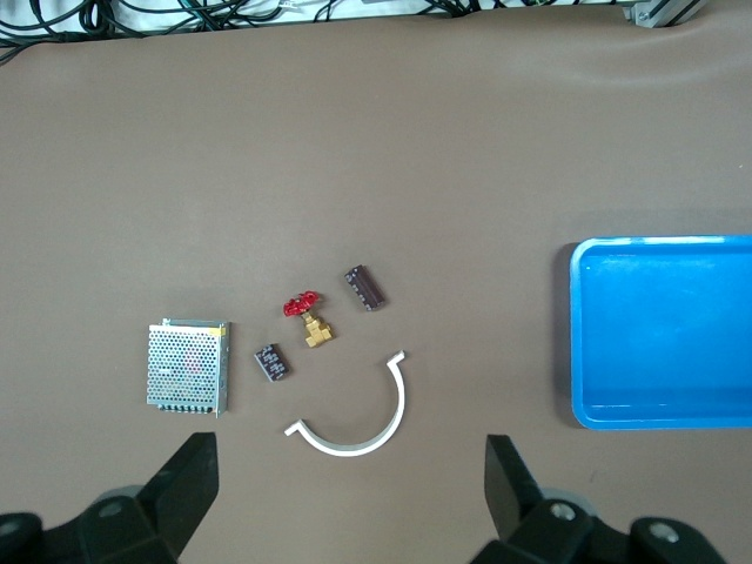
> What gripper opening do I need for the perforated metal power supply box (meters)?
about 0.106 metres
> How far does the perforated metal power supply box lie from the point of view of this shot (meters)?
about 0.619 metres
